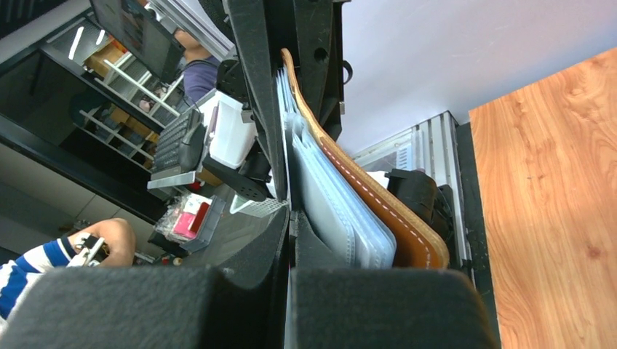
What depth does the camera see the point at x=110, y=110 at?
Options: 1.57 meters | 4.05 meters | 2.52 meters
4.05 meters

Distance, the point at x=60, y=46 to the point at x=152, y=225?
Options: 2.36 meters | 3.83 meters | 1.46 meters | 6.22 meters
2.36 meters

Guess how far the point at x=16, y=163 is from the lens.
Options: 3.30 meters | 1.68 meters
3.30 meters

So how far away from us is the point at x=218, y=227 in this picture?
Options: 3.51 meters | 2.35 meters | 1.05 meters | 1.57 meters
3.51 meters

Which one is more distant from the lens: the point at x=152, y=225 or the point at x=240, y=185?
Options: the point at x=152, y=225 | the point at x=240, y=185
the point at x=152, y=225

Estimate the camera's range to the point at x=487, y=112.
Options: 0.38 meters | 0.99 meters | 0.61 meters
0.61 meters

